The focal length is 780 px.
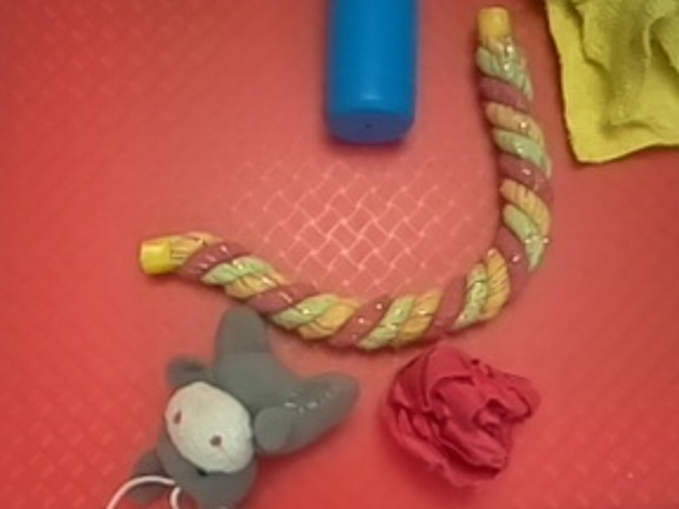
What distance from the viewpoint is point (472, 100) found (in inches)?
11.99

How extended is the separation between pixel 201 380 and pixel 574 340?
13.7cm

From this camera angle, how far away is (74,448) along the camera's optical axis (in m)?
0.275

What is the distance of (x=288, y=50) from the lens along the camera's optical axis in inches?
12.15

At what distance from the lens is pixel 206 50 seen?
309mm

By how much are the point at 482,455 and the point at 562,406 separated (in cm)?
5.3

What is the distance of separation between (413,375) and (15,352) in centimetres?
14.6

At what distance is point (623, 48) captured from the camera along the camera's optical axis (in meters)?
0.292

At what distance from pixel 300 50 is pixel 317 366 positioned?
121 mm

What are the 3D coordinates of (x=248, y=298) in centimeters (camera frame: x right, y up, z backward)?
(-3.2, -1.5, -27.7)

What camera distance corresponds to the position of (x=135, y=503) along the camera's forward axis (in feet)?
0.872

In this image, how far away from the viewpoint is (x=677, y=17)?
0.289m

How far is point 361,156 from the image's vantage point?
0.300 m

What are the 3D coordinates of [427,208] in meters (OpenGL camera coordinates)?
(0.033, 0.017, -0.295)

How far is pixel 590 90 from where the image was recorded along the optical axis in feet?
0.989

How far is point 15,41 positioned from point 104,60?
36 millimetres

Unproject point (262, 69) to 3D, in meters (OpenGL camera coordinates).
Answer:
(-0.029, 0.070, -0.307)

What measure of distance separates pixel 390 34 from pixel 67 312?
152 millimetres
